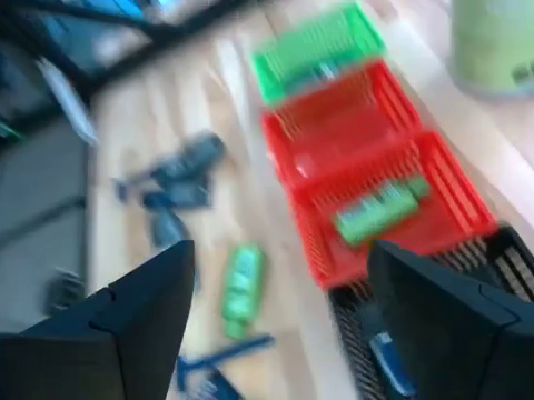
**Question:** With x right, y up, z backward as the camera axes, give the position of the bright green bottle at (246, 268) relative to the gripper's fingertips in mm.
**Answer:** [-20, -56, -283]

